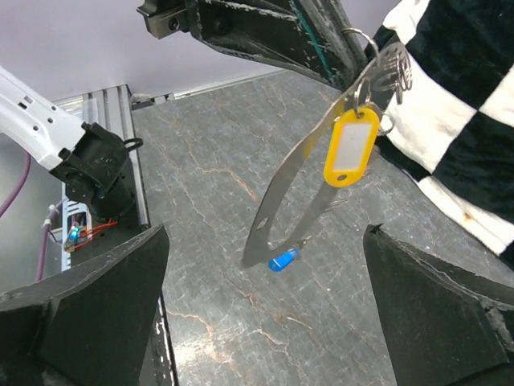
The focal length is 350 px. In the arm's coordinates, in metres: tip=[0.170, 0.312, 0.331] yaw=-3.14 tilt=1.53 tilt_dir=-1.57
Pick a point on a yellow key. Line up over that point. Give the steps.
Yellow key: pixel (356, 126)
Going straight down, the gripper lands at: (274, 370)
Error right in the picture ≈ 0.043 m
Error up in the picture ≈ 0.045 m
Picture right, in the arm's axes = (cos(yaw), sin(yaw)) = (cos(-3.14), sin(-3.14)) = (-1.000, -0.002)
Picture up, in the arm's axes = (-sin(yaw), cos(yaw)) = (0.002, -1.000)
Move = error right · picture right + error up · picture up = 0.043 · (-1.000, -0.002) + 0.045 · (0.002, -1.000) = (-0.043, -0.045) m
New position = tip + move = (0.170, 0.312) + (-0.043, -0.045) = (0.127, 0.267) m
Distance to move = √((-0.043)² + (-0.045)²) = 0.062 m
Lined up before the move (within 0.02 m)? 0.062 ≥ 0.02, so no
